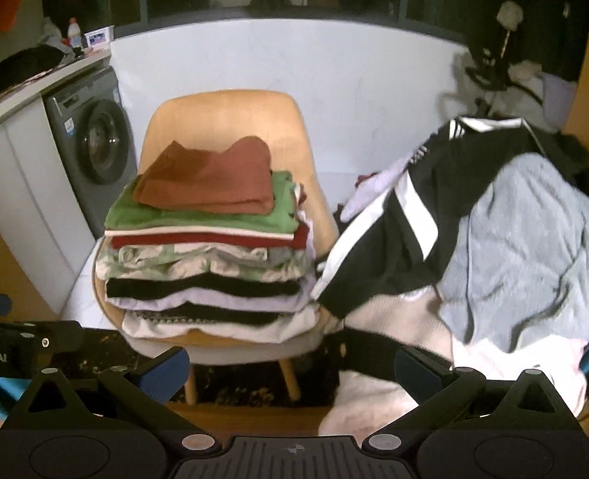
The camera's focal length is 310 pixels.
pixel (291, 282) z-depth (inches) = 21.7
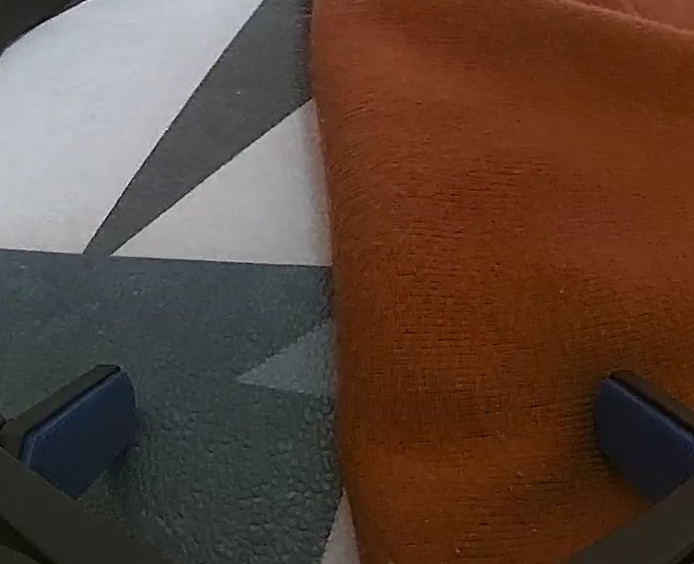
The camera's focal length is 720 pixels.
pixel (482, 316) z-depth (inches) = 6.3
